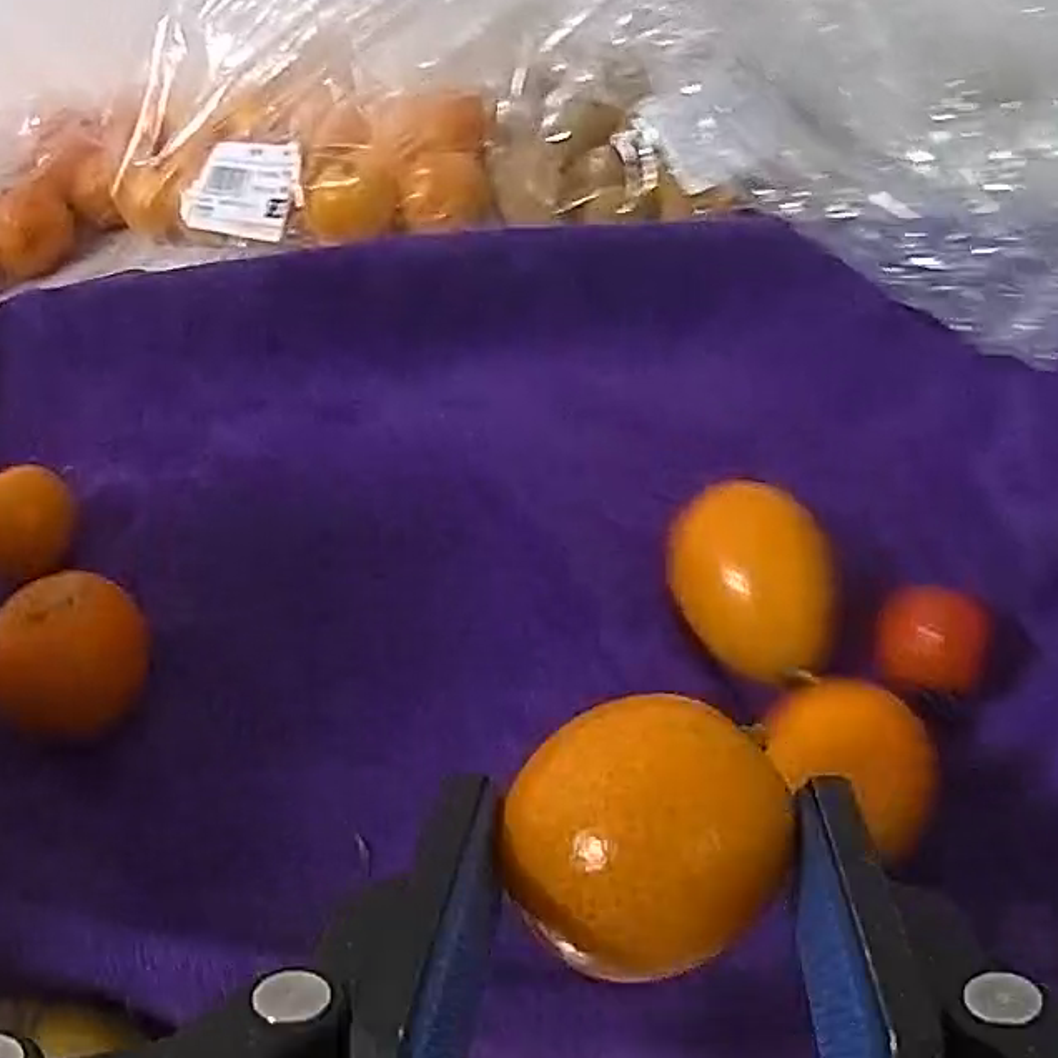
If the smooth orange citrus at 647,837 is going to bump into the small red fruit at 930,637 by moving sideways, it has to move which way in the picture, left or right?
A) right
B) left
A
If the camera moved only as far as the smooth orange citrus at 647,837 is away, would it still fall short of the small red fruit at 930,637?
A) no
B) yes
B
With equal real widths, which would appear wider in the image: the kumquat at 756,576 or the smooth orange citrus at 647,837?
A) the smooth orange citrus
B) the kumquat
A
If this photo were flipped upside down, would the smooth orange citrus at 647,837 appear above the small red fruit at 930,637?
A) no
B) yes
B
If only the left half of the picture were kept, would the small red fruit at 930,637 be cropped out?
A) yes
B) no
A
